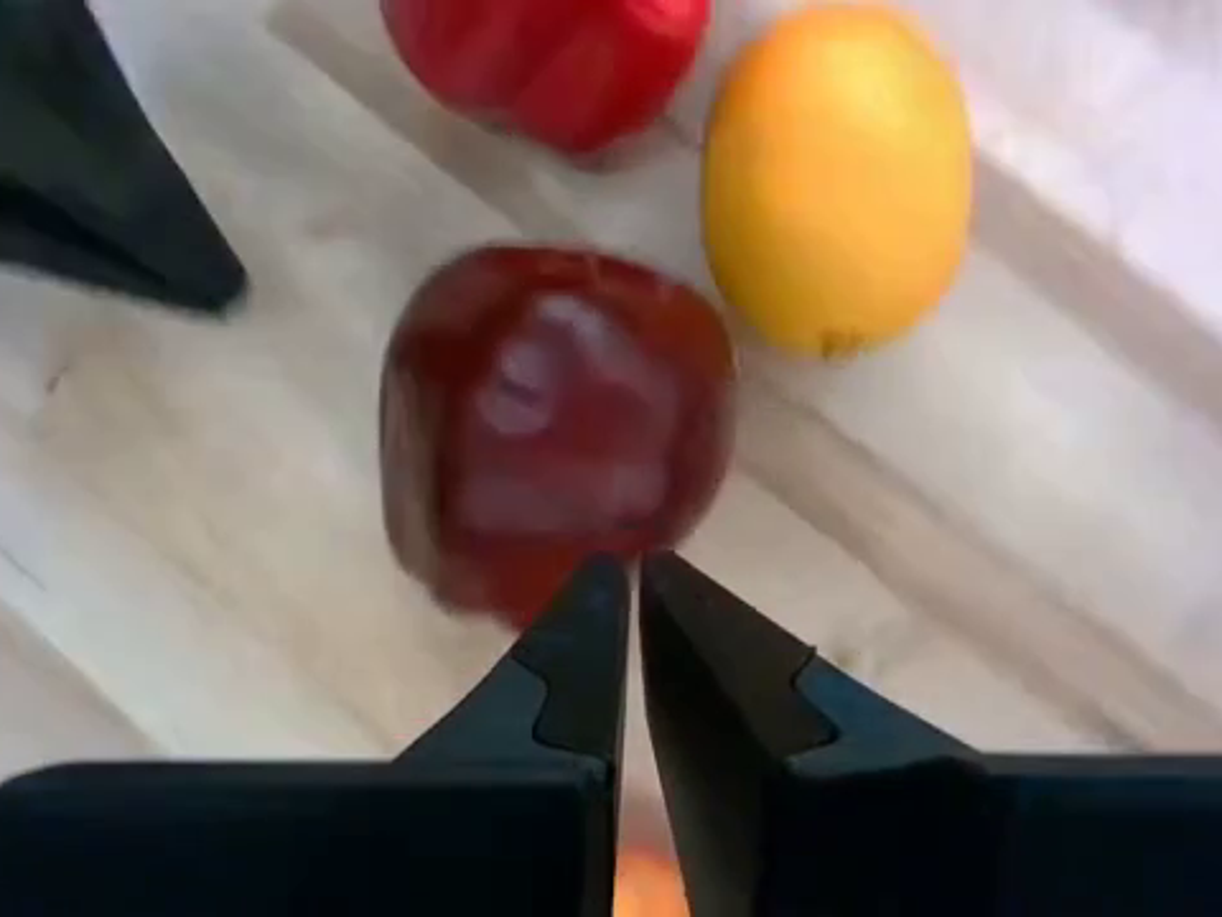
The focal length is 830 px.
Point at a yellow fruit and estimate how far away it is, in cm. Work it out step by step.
Position in the image: (836, 151)
Endpoints: (703, 180), (971, 180)
Size in pixels = 971 - 703 = 268 px
Physical size ≈ 5.3 cm
Distance = focal length · physical size / size in pixels = 830 · 5.3 / 268 = 16.4 cm
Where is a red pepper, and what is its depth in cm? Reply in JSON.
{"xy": [558, 67], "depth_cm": 17.2}
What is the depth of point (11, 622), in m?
0.24
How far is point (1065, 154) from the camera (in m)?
0.20
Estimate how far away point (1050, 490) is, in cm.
20.7
